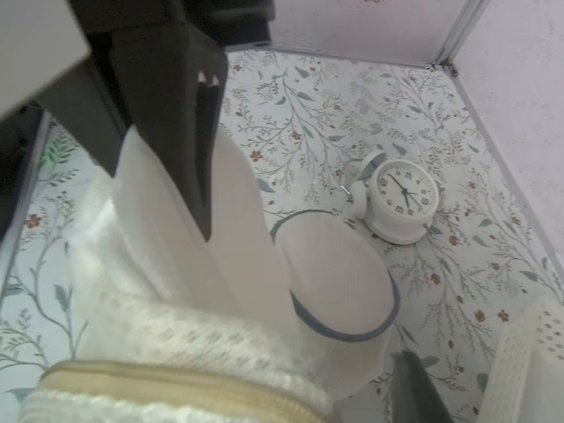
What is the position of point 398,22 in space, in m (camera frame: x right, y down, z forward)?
(0.259, -0.394, 0.712)

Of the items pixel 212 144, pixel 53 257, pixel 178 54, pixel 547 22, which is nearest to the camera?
pixel 178 54

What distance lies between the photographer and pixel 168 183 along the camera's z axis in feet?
0.43

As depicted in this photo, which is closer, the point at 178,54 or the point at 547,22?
the point at 178,54

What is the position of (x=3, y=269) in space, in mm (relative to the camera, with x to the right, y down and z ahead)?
(-264, 49, 419)

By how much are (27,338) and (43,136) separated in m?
0.23

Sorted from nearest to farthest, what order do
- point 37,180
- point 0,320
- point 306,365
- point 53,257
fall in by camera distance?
point 306,365, point 0,320, point 53,257, point 37,180

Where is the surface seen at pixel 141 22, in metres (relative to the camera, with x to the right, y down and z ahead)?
(-0.039, -0.052, 0.108)

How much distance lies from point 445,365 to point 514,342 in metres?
0.09

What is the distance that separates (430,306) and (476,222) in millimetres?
178

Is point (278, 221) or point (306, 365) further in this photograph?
point (278, 221)

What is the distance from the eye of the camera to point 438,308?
1.488ft

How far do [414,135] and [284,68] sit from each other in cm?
26.9

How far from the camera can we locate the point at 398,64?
73.2 centimetres

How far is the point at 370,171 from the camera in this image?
496 mm

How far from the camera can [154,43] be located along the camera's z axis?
0.11m

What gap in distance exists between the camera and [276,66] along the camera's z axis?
64.2 centimetres

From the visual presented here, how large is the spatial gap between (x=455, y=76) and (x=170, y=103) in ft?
2.69

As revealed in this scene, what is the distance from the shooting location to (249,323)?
9.0 cm

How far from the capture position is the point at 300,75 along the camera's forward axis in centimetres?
64.0

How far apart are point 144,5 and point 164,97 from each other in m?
0.03

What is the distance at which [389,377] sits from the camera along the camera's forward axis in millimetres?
407
